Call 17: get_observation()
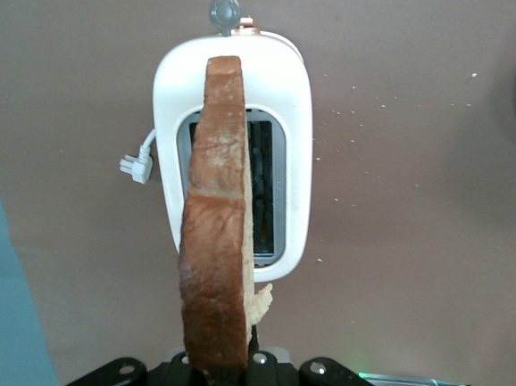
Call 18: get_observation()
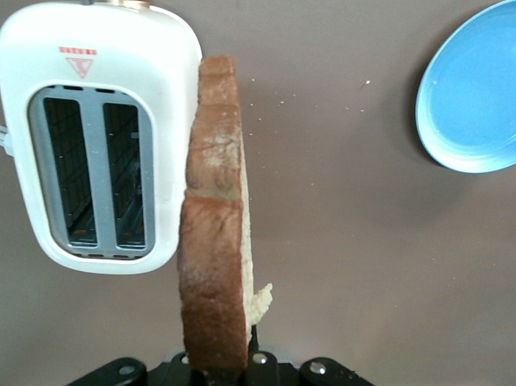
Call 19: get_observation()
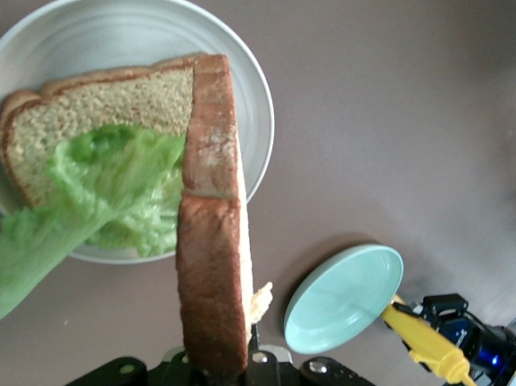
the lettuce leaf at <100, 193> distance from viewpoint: 0.225 m.
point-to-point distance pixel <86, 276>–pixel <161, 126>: 0.160 m.
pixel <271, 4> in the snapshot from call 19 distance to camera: 0.254 m.
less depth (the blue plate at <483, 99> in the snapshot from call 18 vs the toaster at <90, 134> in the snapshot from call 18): The toaster.
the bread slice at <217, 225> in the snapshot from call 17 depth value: 0.089 m.
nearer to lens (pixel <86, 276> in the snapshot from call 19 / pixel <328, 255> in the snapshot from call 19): Pixel <86, 276> in the snapshot from call 19.
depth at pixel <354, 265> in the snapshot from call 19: 0.472 m.
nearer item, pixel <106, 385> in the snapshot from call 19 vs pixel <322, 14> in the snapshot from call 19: Pixel <106, 385> in the snapshot from call 19.
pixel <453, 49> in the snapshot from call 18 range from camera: 0.390 m.
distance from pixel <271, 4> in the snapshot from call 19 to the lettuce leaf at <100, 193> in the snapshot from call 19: 0.181 m.
